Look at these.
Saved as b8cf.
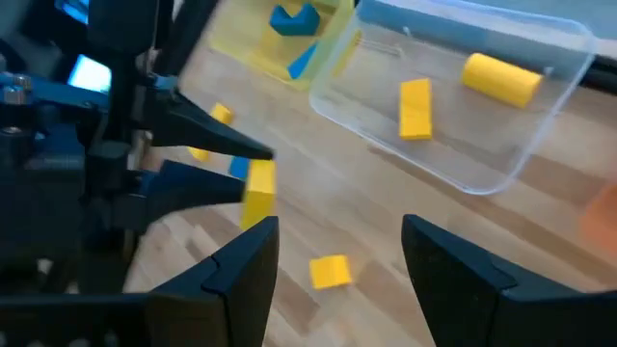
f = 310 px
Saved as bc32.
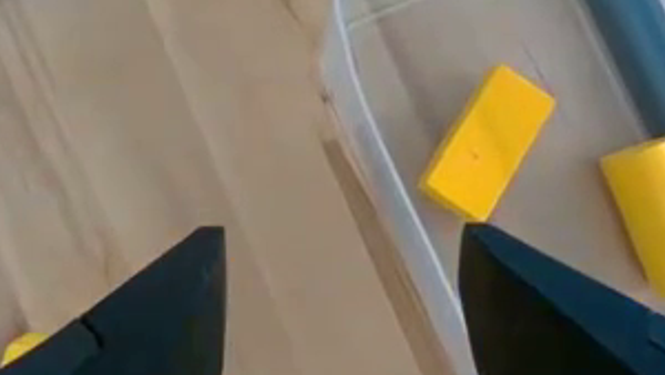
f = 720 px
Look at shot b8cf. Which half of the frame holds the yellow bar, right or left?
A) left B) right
B
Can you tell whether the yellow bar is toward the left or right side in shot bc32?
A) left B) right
B
